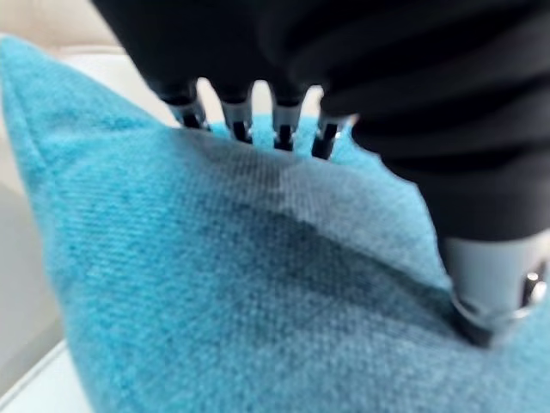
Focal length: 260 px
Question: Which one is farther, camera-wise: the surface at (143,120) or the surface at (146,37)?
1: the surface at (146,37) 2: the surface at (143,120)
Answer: 2: the surface at (143,120)

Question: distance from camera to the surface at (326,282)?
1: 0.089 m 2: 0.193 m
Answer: 1: 0.089 m

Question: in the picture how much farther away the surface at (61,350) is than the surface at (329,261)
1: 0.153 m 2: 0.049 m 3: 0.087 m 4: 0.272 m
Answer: 2: 0.049 m

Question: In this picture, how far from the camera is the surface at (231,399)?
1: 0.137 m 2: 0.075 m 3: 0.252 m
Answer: 2: 0.075 m

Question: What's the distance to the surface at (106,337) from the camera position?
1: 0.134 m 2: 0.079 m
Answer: 2: 0.079 m

